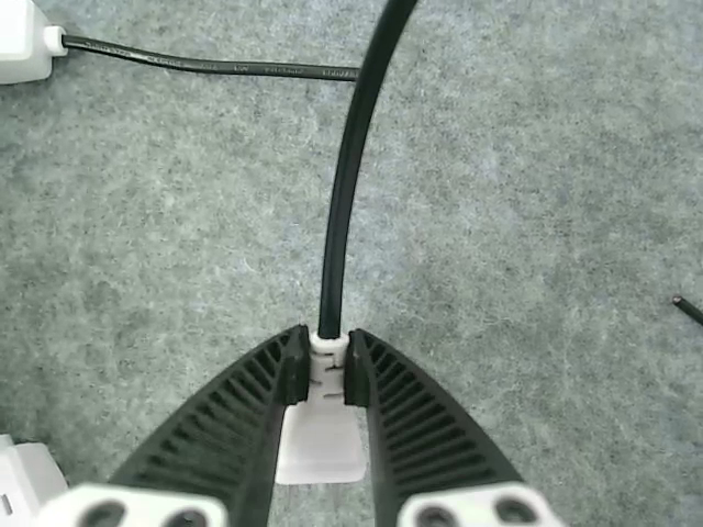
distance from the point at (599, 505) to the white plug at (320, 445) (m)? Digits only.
0.121

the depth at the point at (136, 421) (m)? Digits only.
0.196

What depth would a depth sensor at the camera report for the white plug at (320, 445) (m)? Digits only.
0.138

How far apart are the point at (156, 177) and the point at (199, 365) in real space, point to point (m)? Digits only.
0.082

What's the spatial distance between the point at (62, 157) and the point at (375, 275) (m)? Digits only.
0.144

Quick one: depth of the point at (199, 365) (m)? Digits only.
0.199

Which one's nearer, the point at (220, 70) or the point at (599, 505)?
point at (599, 505)

